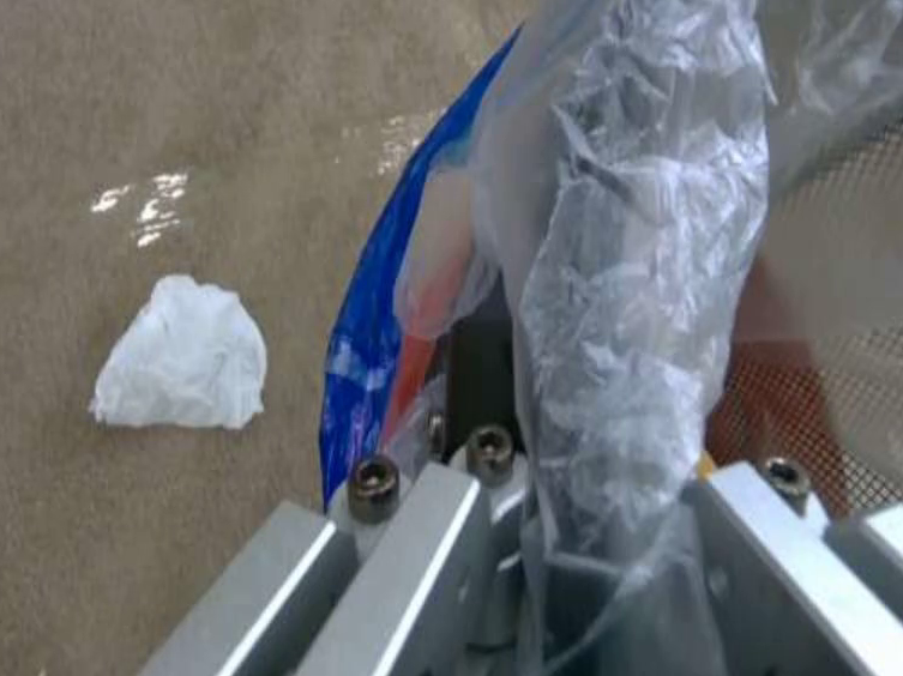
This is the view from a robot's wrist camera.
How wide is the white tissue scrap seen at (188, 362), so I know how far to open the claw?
10.4 cm.
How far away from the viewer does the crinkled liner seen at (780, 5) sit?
13.0 cm.
